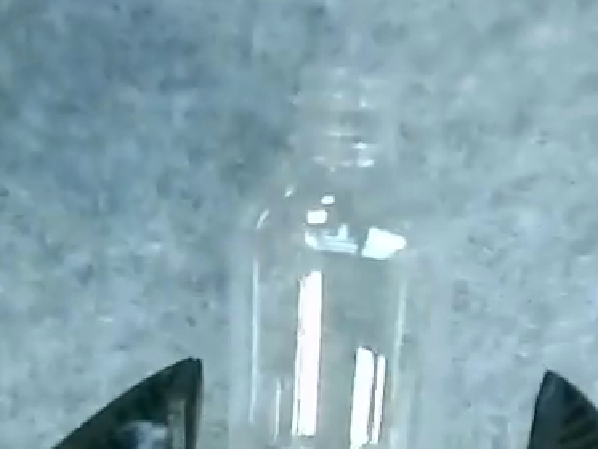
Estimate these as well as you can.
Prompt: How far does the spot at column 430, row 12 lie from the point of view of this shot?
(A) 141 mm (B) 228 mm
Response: A

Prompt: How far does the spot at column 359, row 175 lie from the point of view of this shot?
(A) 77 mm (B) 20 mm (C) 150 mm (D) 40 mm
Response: C

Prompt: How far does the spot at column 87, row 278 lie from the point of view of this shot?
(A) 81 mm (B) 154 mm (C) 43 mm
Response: B

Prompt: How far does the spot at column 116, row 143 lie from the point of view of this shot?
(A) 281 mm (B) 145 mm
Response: B

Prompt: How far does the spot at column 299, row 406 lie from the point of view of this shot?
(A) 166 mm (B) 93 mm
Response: A

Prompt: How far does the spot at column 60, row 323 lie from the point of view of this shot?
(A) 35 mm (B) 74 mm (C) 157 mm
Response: C

